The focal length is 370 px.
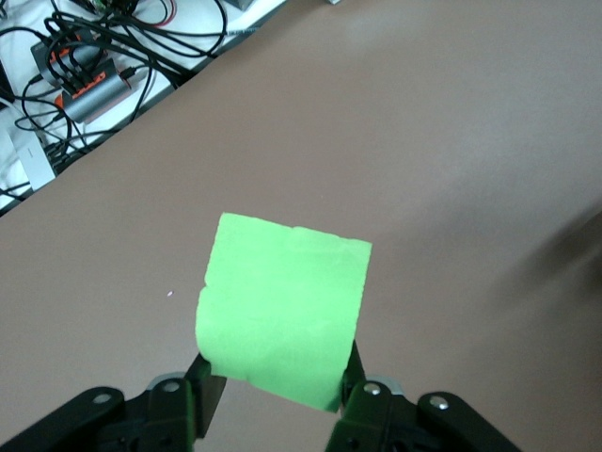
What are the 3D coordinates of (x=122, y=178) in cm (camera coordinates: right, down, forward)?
(-25.4, -7.3, 50.9)

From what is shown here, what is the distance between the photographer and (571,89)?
44.9cm

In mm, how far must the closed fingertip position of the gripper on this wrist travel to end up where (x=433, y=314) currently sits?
316

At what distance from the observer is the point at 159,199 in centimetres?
49.8

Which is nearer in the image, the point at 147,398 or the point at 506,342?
the point at 147,398

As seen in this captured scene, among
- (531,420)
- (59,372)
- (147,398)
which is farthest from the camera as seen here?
(59,372)

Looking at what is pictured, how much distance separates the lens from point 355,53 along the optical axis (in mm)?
493

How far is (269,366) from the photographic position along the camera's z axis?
0.413ft

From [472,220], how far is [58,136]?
0.595m

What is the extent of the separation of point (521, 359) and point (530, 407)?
2.04 inches

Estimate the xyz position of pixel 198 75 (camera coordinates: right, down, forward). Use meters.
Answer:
(-0.151, -0.220, 0.518)

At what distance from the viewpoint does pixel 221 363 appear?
0.425 ft

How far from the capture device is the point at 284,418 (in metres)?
0.436

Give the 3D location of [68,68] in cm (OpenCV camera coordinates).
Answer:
(-33.1, -22.7, 50.7)

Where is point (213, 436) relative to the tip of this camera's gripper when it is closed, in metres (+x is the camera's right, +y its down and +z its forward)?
(-0.100, 0.190, 0.279)

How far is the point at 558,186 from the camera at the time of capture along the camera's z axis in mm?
435

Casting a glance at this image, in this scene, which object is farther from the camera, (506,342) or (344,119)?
(344,119)

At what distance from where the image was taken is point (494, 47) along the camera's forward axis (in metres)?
0.470

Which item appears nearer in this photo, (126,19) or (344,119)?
(344,119)

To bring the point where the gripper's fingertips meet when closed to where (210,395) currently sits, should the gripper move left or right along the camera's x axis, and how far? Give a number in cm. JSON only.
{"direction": "left", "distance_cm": 2.4}

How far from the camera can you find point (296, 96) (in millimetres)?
495

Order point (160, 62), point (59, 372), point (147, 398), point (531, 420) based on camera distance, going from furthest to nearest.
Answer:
point (160, 62) → point (59, 372) → point (531, 420) → point (147, 398)

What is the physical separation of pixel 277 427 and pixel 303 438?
0.033 metres

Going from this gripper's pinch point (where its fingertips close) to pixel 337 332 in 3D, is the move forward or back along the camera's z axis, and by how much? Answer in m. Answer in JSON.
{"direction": "back", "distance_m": 0.037}

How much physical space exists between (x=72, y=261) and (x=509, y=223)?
0.573 meters

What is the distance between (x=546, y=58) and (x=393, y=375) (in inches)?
17.28

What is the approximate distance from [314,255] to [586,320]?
430 millimetres
